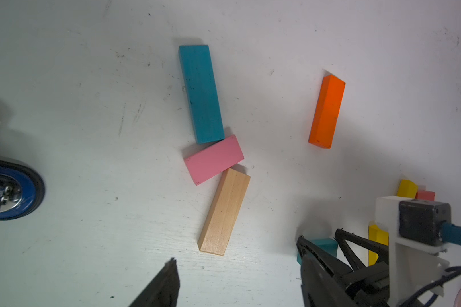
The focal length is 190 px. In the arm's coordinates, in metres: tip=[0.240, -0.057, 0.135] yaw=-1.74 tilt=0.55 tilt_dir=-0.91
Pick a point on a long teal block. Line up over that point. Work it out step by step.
Long teal block: pixel (200, 94)
Spot straight below the gripper: (200, 201)
Error right in the picture ≈ -0.001 m
Error up in the picture ≈ 0.104 m
Picture right, in the arm's axes = (cos(yaw), sin(yaw)) = (cos(-1.74), sin(-1.74)) = (-0.168, -0.986)
Picture up, in the arm's axes = (-sin(yaw), cos(yaw)) = (0.986, -0.168)
Move = error right × picture right + error up × picture up = -0.001 × (-0.168, -0.986) + 0.104 × (0.986, -0.168) = (0.103, -0.016) m
Target = tip + move = (0.240, -0.057) + (0.103, -0.016) = (0.343, -0.073) m
Distance to move = √(0.103² + (-0.016)²) = 0.104 m
Lined up before the move (within 0.02 m)? 0.104 ≥ 0.02, so no
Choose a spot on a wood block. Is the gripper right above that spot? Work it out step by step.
Wood block: pixel (224, 210)
Spot straight below the gripper: (200, 201)
Error right in the picture ≈ 0.023 m
Error up in the picture ≈ -0.009 m
Picture right, in the arm's axes = (cos(yaw), sin(yaw)) = (cos(-1.74), sin(-1.74)) = (-0.168, -0.986)
Picture up, in the arm's axes = (-sin(yaw), cos(yaw)) = (0.986, -0.168)
Move = error right × picture right + error up × picture up = 0.023 × (-0.168, -0.986) + (-0.009) × (0.986, -0.168) = (-0.013, -0.021) m
Target = tip + move = (0.240, -0.057) + (-0.013, -0.021) = (0.227, -0.078) m
Distance to move = √((-0.013)² + (-0.021)²) = 0.025 m
Lined up (within 0.02 m)? 0.025 ≥ 0.02, so no
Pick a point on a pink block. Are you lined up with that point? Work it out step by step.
Pink block: pixel (214, 158)
Spot straight below the gripper: (200, 201)
Error right in the picture ≈ 0.013 m
Error up in the picture ≈ 0.044 m
Picture right, in the arm's axes = (cos(yaw), sin(yaw)) = (cos(-1.74), sin(-1.74)) = (-0.168, -0.986)
Picture up, in the arm's axes = (-sin(yaw), cos(yaw)) = (0.986, -0.168)
Move = error right × picture right + error up × picture up = 0.013 × (-0.168, -0.986) + 0.044 × (0.986, -0.168) = (0.041, -0.020) m
Target = tip + move = (0.240, -0.057) + (0.041, -0.020) = (0.281, -0.077) m
Distance to move = √(0.041² + (-0.020)²) = 0.046 m
Lined up (within 0.02 m)? 0.046 ≥ 0.02, so no
